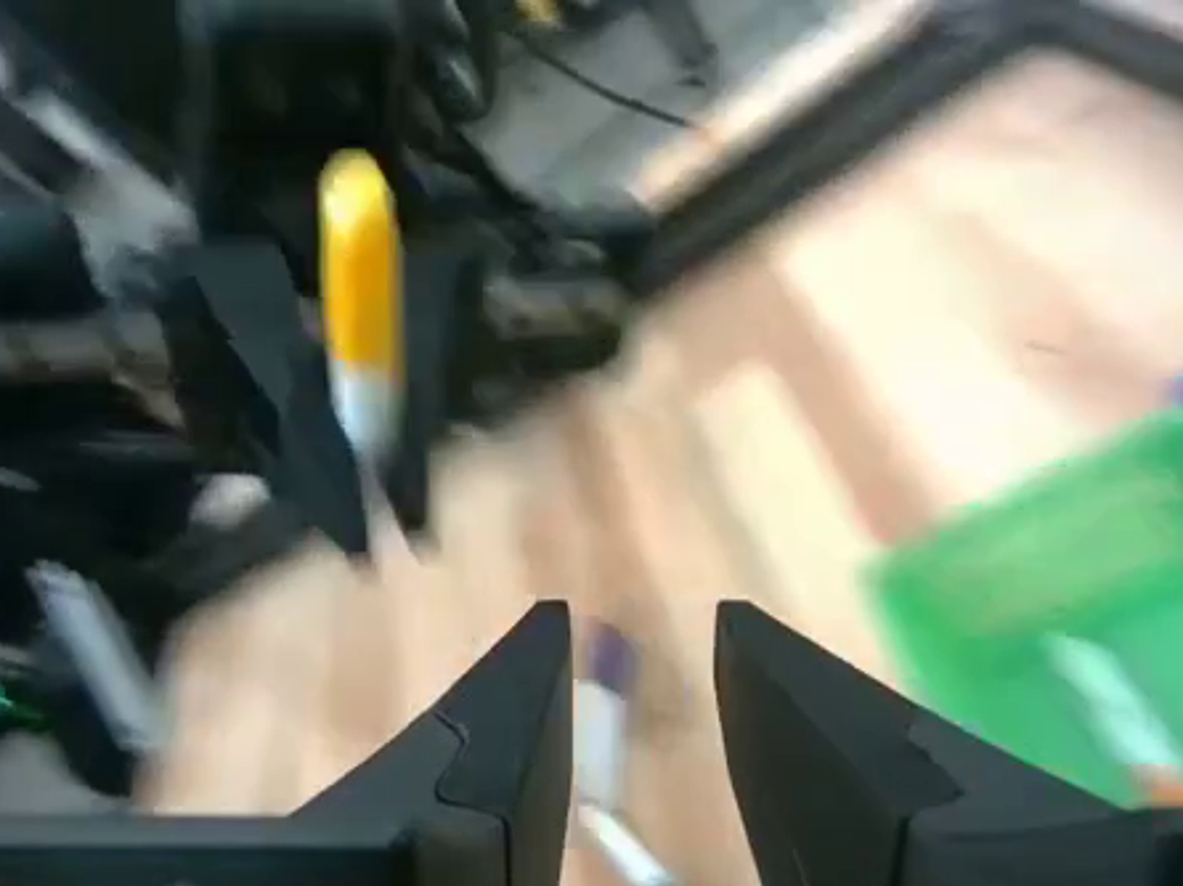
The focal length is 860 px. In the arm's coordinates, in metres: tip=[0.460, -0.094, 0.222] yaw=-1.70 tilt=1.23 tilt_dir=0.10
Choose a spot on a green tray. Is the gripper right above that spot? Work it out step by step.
Green tray: at (1160, 553)
Where the gripper would land: below the image
Offset right in the image ≈ 0.093 m
Offset up in the image ≈ 0.125 m
Image right, in the arm's axes = (cos(yaw), sin(yaw)) = (cos(-1.70), sin(-1.70)) = (-0.129, -0.992)
Image up, in the arm's axes = (-sin(yaw), cos(yaw)) = (0.992, -0.129)
Move = offset right · image right + offset up · image up = 0.093 · (-0.129, -0.992) + 0.125 · (0.992, -0.129) = (0.112, -0.108) m
Goal = tip + move = (0.460, -0.094) + (0.112, -0.108) = (0.572, -0.202) m
Length of the move = √(0.112² + (-0.108)²) = 0.156 m
Lined up (within 0.02 m)? 0.156 ≥ 0.02, so no
